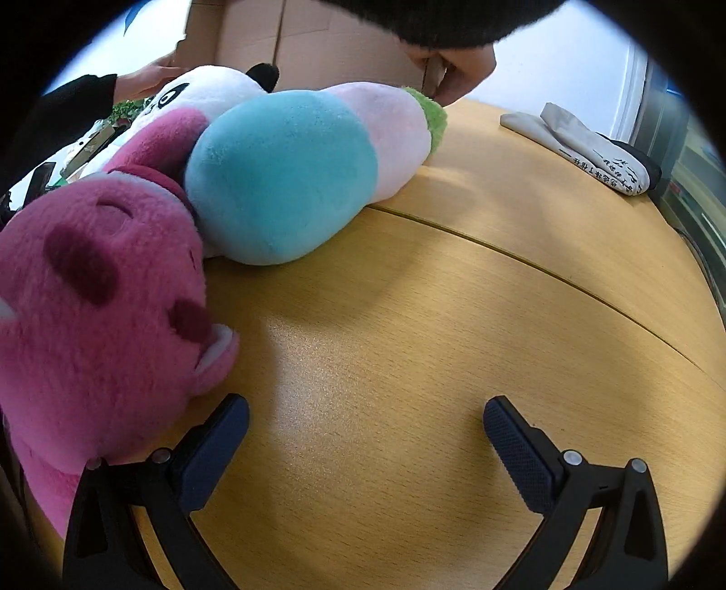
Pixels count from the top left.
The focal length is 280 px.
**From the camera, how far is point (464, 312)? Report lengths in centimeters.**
I'd say 14 centimeters.

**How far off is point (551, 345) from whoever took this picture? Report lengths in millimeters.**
Point (551, 345) sits about 130 millimeters away.

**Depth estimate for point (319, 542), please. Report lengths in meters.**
Maybe 0.08 meters.

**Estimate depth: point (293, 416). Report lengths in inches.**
About 4 inches.

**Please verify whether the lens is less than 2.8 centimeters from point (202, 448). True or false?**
false

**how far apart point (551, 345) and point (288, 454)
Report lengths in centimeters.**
My estimate is 14 centimeters.

